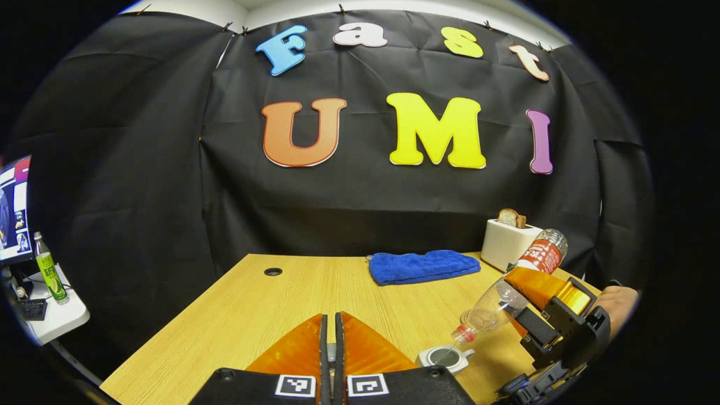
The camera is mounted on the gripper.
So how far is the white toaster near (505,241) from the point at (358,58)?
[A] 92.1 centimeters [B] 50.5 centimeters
A
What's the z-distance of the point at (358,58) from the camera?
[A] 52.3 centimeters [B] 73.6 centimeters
B
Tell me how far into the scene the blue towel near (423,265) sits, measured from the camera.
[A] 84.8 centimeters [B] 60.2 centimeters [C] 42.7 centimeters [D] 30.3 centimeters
B
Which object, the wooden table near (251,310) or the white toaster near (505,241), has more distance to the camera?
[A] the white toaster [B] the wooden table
A
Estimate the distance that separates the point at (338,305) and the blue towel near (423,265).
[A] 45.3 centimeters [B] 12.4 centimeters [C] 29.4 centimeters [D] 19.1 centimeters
C
